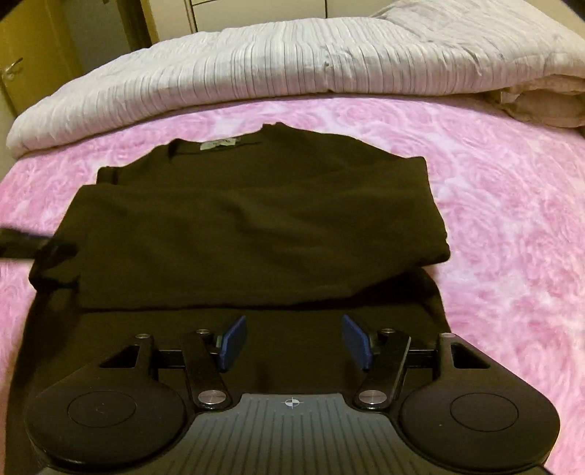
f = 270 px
Question: Would you say pixel 459,148 sits under 0.17 m away from the camera?
Answer: No

Question: What's the depth to pixel 448,95? Use a full sentence.
Answer: In this image, the depth of pixel 448,95 is roughly 0.446 m.

Question: Find which of pixel 99,247 and pixel 399,64 lies farther from the camera. Use a full sentence.
Answer: Ranking pixel 99,247 and pixel 399,64 by depth, the farther comes out as pixel 399,64.

Question: What's the 3D distance pixel 448,95 to pixel 399,64? Use a full sentence.
Answer: The distance from pixel 448,95 to pixel 399,64 is 0.158 m.

Question: How far off is pixel 75,295 from whoever took this picture? Use a full sentence.
Answer: Looking through the camera, pixel 75,295 is about 0.237 m away.

Question: Next: pixel 112,367 or pixel 339,41, which is closer to the camera? Use a full sentence.
Answer: Between pixel 112,367 and pixel 339,41, the one that comes first in depth is pixel 112,367.

Question: dist pixel 75,295 to pixel 339,41? Use a full sentence.
Answer: Taking depth into account, pixel 75,295 and pixel 339,41 are 0.612 m apart.

